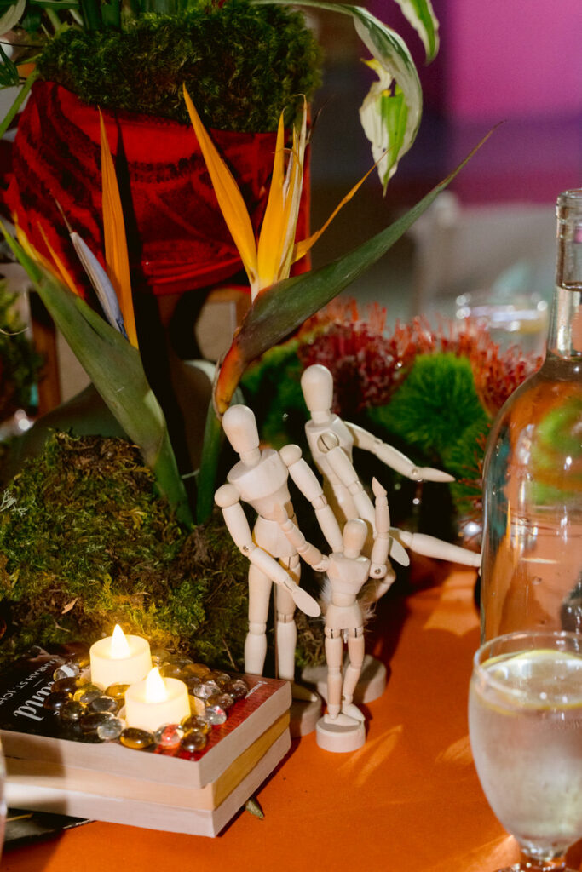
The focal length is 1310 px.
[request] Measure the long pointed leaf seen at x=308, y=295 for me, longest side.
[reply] 250mm
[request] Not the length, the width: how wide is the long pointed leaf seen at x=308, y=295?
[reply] 26mm
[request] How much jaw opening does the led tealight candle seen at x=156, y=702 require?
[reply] 37mm
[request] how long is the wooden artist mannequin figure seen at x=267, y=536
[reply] 183mm
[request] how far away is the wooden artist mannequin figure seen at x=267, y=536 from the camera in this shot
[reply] 838mm
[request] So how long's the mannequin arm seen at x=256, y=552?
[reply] 99mm
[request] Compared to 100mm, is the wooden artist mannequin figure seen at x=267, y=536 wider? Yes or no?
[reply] No
